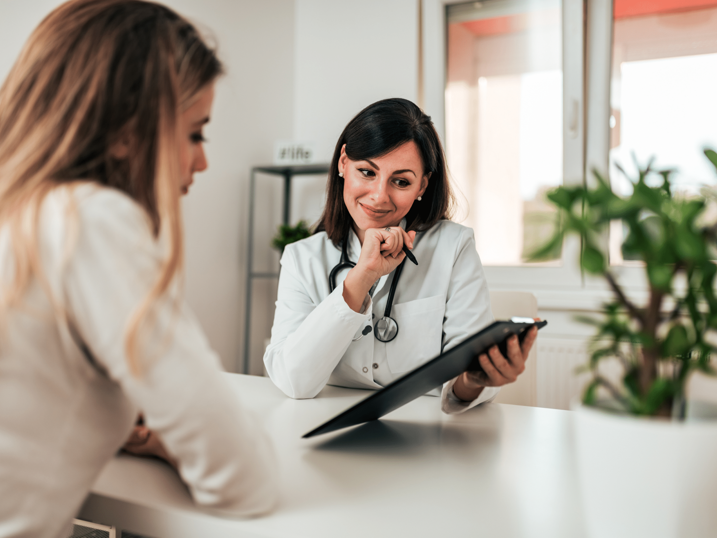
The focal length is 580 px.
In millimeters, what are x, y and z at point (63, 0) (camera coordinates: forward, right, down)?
(2233, -1139, -1038)

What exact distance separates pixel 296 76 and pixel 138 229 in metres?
3.19

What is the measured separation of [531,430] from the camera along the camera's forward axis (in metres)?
0.94

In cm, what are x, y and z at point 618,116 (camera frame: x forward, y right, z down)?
(280, 125, -73)

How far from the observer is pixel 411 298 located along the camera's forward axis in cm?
143

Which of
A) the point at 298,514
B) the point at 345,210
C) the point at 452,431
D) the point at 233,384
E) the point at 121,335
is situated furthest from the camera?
the point at 345,210

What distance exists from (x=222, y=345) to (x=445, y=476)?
2.44 m

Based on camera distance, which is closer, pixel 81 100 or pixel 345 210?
pixel 81 100

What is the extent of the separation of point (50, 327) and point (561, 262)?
2698mm

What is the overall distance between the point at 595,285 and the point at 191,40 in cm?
249

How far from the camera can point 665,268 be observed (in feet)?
1.46

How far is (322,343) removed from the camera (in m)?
1.17

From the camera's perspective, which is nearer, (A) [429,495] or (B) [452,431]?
(A) [429,495]

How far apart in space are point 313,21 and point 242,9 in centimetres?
52

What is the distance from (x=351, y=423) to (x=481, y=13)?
278 cm

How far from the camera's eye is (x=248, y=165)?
3.14m

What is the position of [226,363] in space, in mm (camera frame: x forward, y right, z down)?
(3056, -695, 496)

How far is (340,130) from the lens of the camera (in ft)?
11.1

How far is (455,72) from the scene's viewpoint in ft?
10.3

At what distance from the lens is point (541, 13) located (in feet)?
9.55

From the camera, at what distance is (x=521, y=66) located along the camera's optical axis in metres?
2.96

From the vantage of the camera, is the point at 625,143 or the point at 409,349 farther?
the point at 625,143

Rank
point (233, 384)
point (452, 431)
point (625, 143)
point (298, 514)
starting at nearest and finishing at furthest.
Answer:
point (298, 514) → point (452, 431) → point (233, 384) → point (625, 143)
